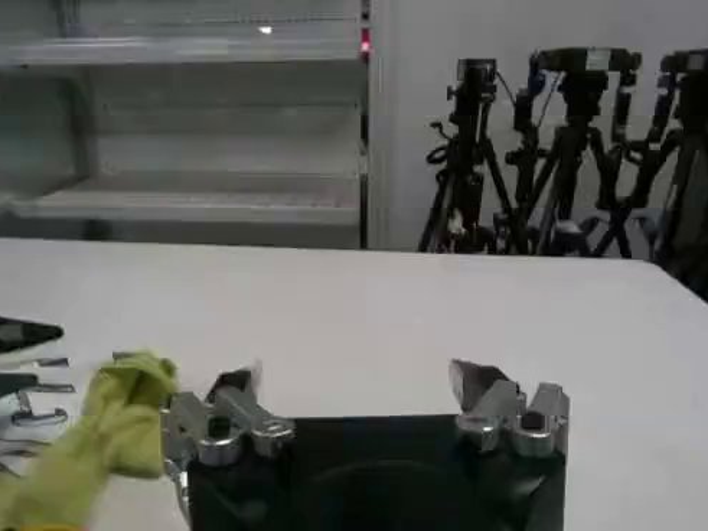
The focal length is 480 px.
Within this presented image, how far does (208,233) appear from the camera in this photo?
1.526 m

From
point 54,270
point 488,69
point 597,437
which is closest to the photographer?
point 597,437

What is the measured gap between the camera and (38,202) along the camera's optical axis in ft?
4.007

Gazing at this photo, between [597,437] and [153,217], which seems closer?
[597,437]

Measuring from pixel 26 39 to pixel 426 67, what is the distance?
111.3cm

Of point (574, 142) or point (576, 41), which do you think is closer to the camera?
point (574, 142)

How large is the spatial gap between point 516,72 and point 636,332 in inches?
48.17

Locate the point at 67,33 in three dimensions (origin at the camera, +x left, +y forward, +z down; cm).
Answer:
(85.0, 140.2, -68.3)

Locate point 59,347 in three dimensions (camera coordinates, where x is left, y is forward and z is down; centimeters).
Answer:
(27.2, 43.4, 7.5)

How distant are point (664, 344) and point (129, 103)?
1.519 m

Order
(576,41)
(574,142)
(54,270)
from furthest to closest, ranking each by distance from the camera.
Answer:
(576,41)
(574,142)
(54,270)

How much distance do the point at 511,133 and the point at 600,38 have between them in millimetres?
380

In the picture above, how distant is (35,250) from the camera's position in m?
0.681

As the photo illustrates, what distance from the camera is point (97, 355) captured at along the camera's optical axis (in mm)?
421

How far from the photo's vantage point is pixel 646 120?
147.1cm

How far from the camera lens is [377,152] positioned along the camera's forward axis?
1513 mm

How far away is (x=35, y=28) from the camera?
4.253ft

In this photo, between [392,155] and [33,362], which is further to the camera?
[392,155]

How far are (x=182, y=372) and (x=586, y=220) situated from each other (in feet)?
3.955

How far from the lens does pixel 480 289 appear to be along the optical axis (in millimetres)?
557

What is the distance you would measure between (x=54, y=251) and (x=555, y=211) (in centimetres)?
107.6

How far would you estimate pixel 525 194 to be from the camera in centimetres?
119.2

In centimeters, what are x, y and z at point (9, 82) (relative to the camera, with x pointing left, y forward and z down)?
(88.5, 121.2, -46.7)
